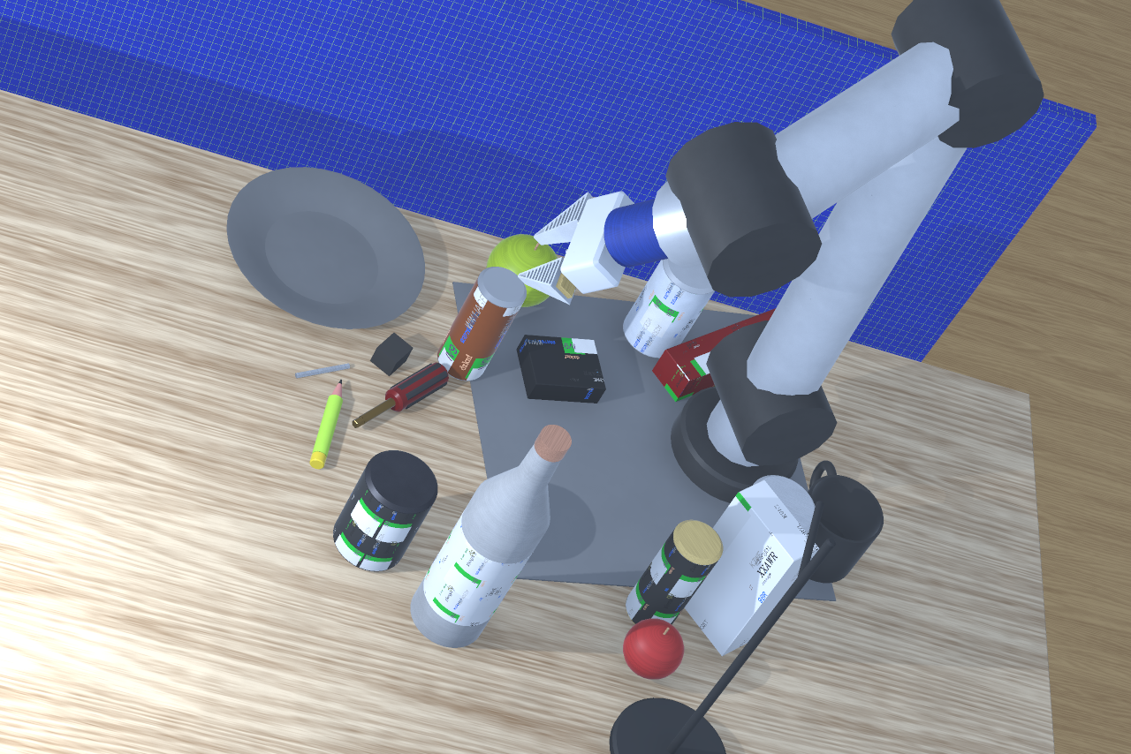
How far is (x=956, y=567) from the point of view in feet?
10.506

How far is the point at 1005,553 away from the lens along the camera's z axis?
10.638ft

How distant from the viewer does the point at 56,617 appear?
274.4 cm

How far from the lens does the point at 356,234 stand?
317.0cm

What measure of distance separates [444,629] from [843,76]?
0.921m

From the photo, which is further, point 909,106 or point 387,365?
point 387,365

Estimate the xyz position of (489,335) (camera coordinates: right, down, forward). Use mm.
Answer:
(-77, -42, 3041)

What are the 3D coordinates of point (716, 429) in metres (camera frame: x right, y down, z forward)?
(0.158, 0.055, 3.119)

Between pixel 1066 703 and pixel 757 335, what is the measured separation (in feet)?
4.049

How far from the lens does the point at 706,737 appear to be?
2.919 metres

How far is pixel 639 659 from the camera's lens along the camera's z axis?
9.575ft

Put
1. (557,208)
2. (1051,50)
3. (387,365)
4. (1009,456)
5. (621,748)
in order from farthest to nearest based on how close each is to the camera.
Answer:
(1051,50) > (557,208) > (1009,456) > (387,365) > (621,748)

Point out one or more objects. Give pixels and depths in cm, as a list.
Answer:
- marker (327, 428): 297.8 cm
- can (385, 510): 283.2 cm

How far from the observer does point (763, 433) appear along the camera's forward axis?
3044 millimetres

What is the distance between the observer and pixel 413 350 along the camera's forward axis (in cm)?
310.4

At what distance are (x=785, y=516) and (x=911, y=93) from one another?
1.595 ft

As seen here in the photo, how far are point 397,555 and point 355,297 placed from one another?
0.343 meters

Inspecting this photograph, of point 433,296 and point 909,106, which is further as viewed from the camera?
point 433,296
